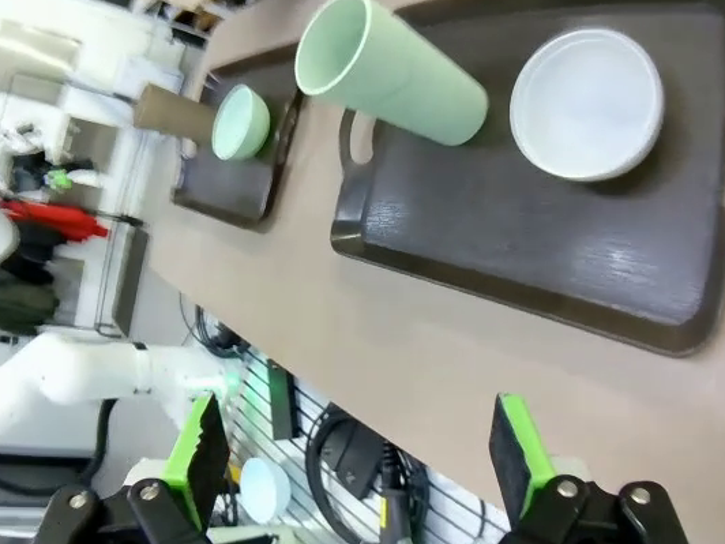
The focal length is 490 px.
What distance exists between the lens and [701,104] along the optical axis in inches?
11.13

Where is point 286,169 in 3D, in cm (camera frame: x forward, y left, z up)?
(67.6, 10.5, 14.3)

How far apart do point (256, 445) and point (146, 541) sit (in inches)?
33.48

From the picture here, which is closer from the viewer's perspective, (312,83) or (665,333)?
(665,333)

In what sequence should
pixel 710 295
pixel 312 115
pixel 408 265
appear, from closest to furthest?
pixel 710 295 < pixel 408 265 < pixel 312 115

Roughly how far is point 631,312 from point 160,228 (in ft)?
3.224

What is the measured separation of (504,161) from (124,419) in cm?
384.2

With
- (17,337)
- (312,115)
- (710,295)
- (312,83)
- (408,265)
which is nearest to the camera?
(710,295)

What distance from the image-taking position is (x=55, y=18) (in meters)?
3.330

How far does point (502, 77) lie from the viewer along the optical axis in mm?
419

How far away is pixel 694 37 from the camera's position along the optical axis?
28.5 cm

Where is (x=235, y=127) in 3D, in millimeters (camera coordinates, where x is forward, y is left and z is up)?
(729, 197, 224)

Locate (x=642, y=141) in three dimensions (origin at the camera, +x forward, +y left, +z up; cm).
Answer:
(26.7, -17.5, 8.1)

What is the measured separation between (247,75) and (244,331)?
0.454 meters

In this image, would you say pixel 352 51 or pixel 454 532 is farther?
pixel 454 532

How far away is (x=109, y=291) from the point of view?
4.227m

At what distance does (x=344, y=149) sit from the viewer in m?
0.531

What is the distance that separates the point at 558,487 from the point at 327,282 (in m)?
0.478

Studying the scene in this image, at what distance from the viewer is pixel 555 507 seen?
0.313ft

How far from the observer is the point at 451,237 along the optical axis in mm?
442

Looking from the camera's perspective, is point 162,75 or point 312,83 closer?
point 312,83

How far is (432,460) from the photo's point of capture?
423mm

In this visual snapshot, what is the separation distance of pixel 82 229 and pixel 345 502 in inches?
160.58
